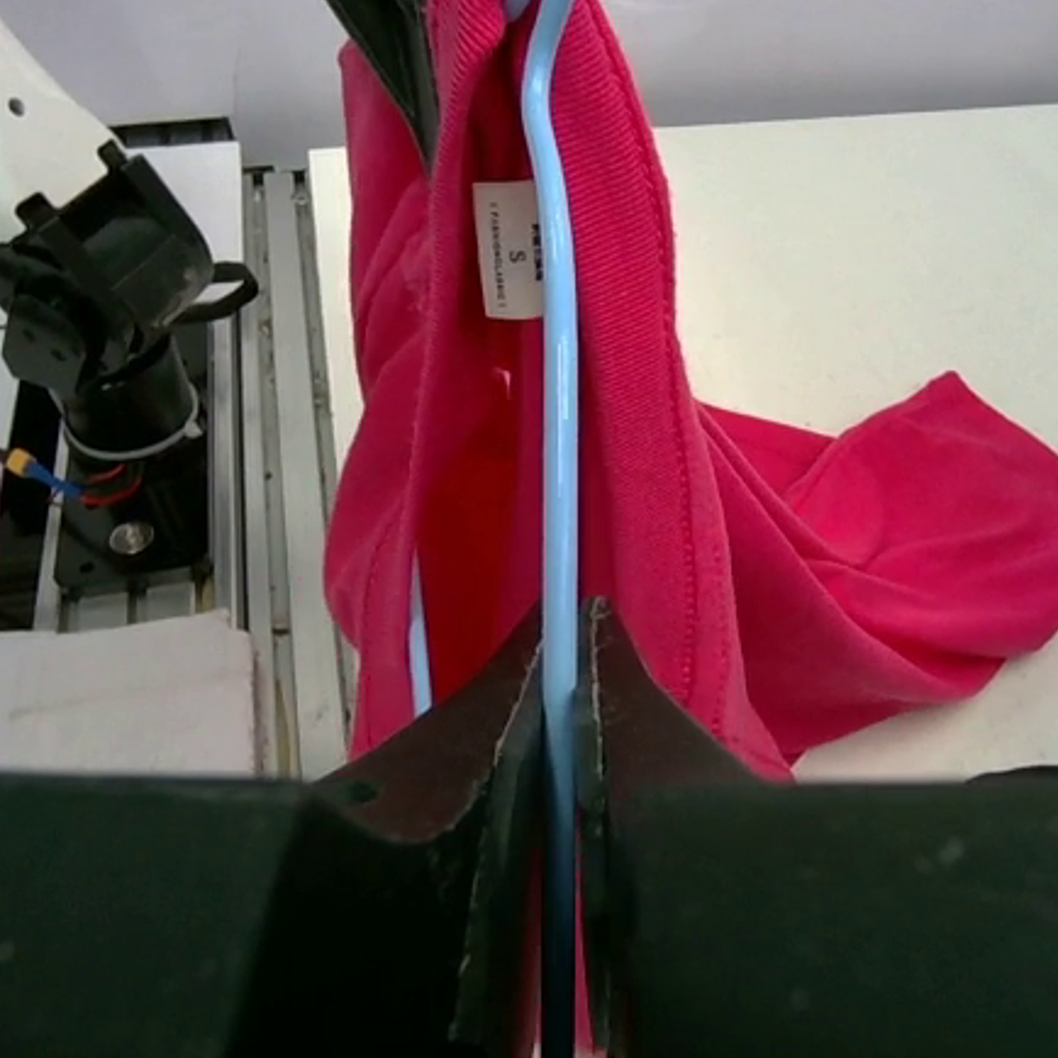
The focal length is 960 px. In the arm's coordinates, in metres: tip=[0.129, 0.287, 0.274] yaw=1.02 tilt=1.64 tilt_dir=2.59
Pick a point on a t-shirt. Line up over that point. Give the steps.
T-shirt: pixel (639, 403)
Where the gripper would land: (537, 1054)
Gap right in the image: about 0.007 m
Gap up in the image: about 0.021 m
Image right, in the arm's axes = (cos(yaw), sin(yaw)) = (cos(1.02), sin(1.02)) = (0.523, 0.852)
Image up, in the arm's axes = (-sin(yaw), cos(yaw)) = (-0.852, 0.523)
Move = gap right * image right + gap up * image up = 0.007 * (0.523, 0.852) + 0.021 * (-0.852, 0.523) = (-0.014, 0.017) m
Target = tip + move = (0.129, 0.287) + (-0.014, 0.017) = (0.115, 0.304) m
Length of the move = sqrt((-0.014)^2 + 0.017^2) = 0.022 m
Lined up to begin with (within 0.02 m)? 0.022 >= 0.02, so no
